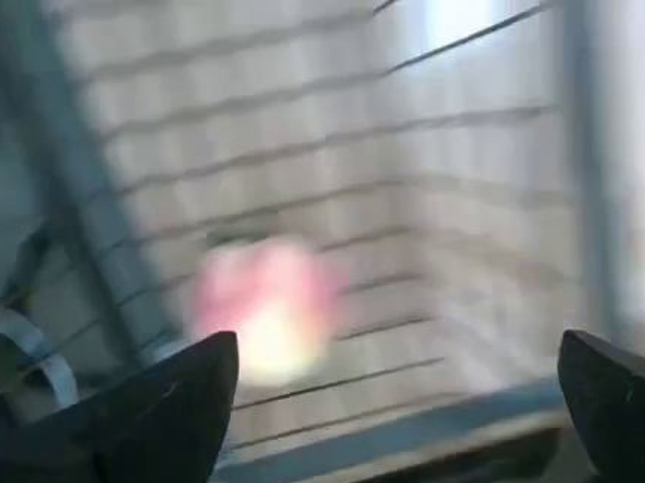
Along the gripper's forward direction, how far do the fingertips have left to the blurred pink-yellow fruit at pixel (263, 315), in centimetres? approximately 9.9 centimetres
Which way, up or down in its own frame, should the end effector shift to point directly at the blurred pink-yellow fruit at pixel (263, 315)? down
